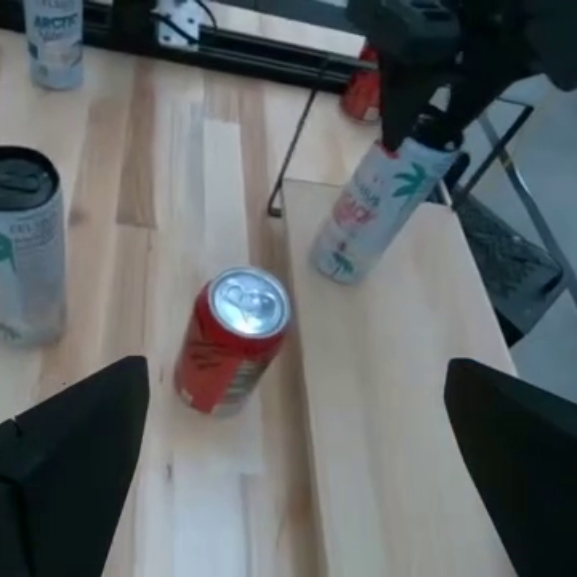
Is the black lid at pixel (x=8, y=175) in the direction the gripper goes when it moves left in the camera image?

Yes.

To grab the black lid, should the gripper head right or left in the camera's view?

Left.

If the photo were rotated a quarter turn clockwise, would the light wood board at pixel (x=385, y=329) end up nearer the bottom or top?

Bottom.

